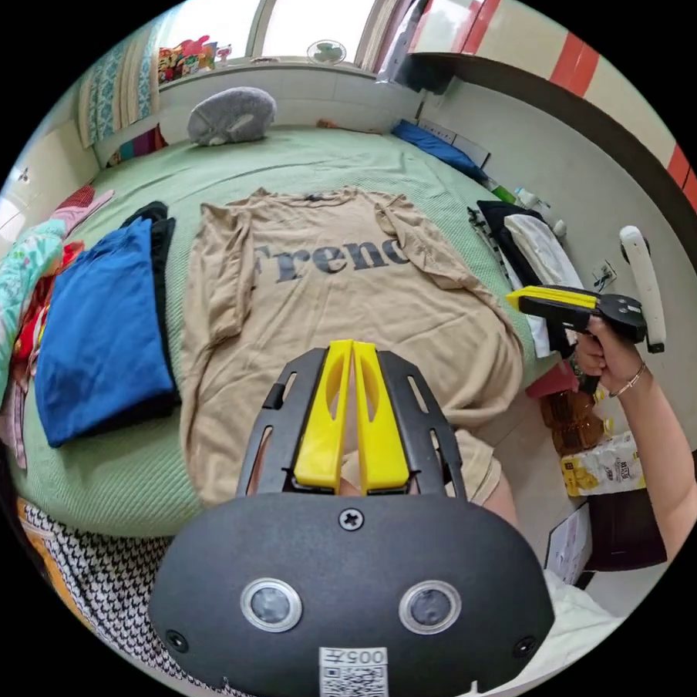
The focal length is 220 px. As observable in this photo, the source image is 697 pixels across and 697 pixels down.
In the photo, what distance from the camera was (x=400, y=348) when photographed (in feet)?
0.99

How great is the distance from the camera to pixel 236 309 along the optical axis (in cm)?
27.9

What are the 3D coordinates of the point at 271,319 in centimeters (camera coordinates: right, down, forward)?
(-10.9, -4.1, 29.5)

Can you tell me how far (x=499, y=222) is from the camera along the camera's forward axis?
0.41 m

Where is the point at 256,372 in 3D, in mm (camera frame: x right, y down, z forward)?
(-116, 30, 259)

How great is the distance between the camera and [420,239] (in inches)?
16.54

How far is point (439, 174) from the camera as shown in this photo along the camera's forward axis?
75.5 cm

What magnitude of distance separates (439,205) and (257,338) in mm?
640

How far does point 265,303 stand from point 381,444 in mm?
286

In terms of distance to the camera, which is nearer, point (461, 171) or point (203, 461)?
point (203, 461)

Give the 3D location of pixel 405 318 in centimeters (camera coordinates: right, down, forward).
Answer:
(9.0, -4.8, 33.1)

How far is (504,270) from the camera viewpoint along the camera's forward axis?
0.45 metres

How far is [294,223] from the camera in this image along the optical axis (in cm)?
39.5

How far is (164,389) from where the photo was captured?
0.20 metres

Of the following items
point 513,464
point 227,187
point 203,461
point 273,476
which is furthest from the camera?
point 513,464

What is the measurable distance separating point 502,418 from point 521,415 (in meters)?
0.17

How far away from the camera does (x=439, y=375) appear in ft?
0.97

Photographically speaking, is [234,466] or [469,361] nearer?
[234,466]

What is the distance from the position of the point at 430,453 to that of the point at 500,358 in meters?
0.35

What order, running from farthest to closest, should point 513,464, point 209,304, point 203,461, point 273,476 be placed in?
point 513,464 → point 209,304 → point 203,461 → point 273,476

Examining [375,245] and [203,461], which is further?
[375,245]

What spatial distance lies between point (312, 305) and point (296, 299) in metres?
0.03

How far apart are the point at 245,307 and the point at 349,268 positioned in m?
0.18
